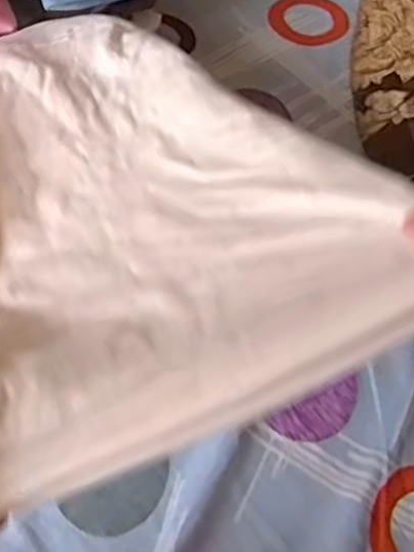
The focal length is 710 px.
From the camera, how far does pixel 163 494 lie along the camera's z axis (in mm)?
570

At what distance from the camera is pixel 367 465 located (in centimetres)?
59.4

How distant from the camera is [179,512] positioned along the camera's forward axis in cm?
54.8

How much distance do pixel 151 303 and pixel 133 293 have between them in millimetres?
23

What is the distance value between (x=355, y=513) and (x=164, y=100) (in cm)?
34.4

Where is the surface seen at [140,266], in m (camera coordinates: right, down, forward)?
(-0.041, -0.007, 0.429)

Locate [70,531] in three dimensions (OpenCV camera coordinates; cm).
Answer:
(-10.1, 17.9, 54.9)

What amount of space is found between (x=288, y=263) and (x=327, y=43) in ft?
1.73

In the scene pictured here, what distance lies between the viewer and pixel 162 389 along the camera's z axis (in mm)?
313

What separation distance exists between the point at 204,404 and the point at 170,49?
382mm

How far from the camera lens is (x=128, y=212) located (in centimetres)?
48.3

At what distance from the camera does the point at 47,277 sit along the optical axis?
45.0cm

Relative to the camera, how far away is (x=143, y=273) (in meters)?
0.42

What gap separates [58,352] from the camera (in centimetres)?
35.8

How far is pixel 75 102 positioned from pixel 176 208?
7.09 inches

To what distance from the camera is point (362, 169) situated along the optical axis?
379 millimetres

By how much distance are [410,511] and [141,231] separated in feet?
1.02

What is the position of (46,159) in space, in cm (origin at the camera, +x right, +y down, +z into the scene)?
(-12.7, -9.2, 54.4)
